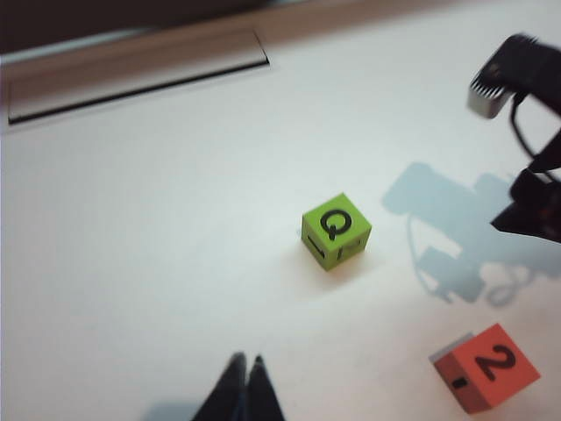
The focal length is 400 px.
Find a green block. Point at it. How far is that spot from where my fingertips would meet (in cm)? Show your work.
Where the fingertips would meet: at (249, 371), depth ≈ 9.5 cm
Green block: at (336, 230), depth ≈ 39.6 cm
Ahead = object depth − fingertip depth = 39.6 − 9.5 = 30.1 cm
Right of the fingertips ≈ 5.7 cm
Down from the fingertips ≈ -1.9 cm
Distance = √(ahead² + right² + down²) = √(30.1² + 5.7² + (-1.9)²) = 30.7 cm
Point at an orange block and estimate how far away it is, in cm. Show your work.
Pixel: (486, 368)
Opposite edges: (453, 392), (518, 348)
Size in pixels = √((518 − 453)² + (392 − 348)²) = 78 px
Real size ≈ 6.8 cm
Depth = focal length × real size / size in pixels = 400 × 6.8 / 78 = 34.9 cm
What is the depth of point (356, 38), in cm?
64.4
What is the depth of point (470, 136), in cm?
52.6
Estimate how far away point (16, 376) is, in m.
0.377
